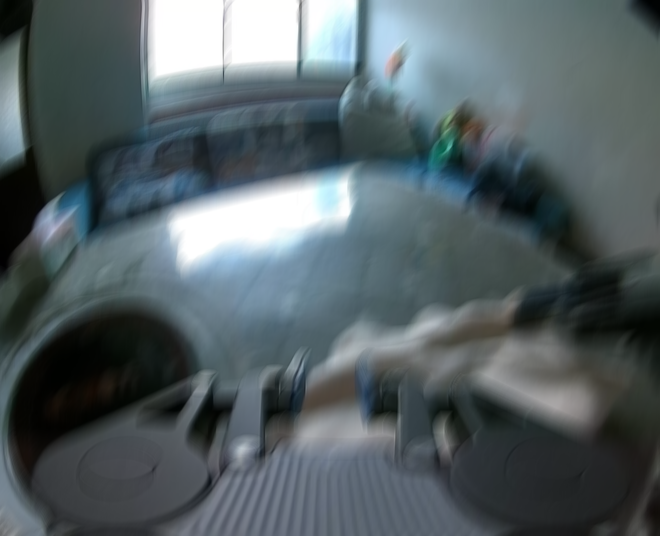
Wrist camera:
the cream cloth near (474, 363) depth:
198 mm
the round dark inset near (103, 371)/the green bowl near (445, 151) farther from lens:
The green bowl
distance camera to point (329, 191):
527 mm
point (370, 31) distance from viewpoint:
2211 mm
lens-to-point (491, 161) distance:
1572 mm
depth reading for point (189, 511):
38 mm
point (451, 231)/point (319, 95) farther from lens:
Point (319, 95)
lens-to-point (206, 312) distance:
273 mm
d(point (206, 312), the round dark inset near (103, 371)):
117 mm
